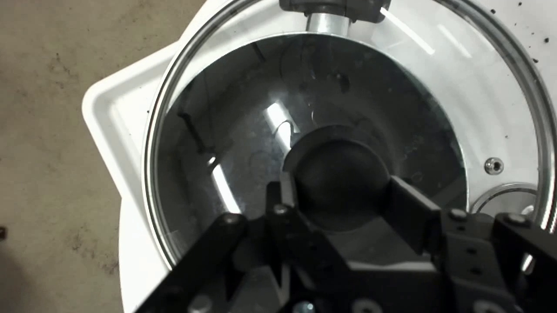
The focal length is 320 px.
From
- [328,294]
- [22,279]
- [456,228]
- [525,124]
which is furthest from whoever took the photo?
[22,279]

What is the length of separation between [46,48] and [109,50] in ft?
0.739

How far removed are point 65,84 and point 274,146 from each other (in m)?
1.174

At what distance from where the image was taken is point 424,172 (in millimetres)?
198

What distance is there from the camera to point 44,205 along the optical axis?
44.29 inches

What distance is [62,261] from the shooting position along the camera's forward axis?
1.131 metres

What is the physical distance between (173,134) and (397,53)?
246 mm

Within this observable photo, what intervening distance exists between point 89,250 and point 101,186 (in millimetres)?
234

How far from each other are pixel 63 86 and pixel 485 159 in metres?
1.247

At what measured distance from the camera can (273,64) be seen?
20.7 cm

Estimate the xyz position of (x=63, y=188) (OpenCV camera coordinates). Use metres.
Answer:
(-0.753, 0.108, 1.115)

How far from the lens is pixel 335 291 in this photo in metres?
0.078

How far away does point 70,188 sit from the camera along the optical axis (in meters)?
1.113

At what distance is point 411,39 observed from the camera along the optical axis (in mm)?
330

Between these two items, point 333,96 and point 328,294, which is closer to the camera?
point 328,294

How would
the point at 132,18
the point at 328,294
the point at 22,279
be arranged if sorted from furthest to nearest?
the point at 22,279
the point at 132,18
the point at 328,294

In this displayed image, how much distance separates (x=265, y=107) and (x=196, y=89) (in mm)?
48

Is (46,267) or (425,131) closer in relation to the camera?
(425,131)

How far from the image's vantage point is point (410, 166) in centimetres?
19.9

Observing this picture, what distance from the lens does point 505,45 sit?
183mm

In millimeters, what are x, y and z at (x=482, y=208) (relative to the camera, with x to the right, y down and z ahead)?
(213, 54, 334)

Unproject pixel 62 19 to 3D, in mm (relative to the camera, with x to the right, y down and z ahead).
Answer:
(-733, -469, 1084)

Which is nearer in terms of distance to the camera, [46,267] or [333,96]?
[333,96]
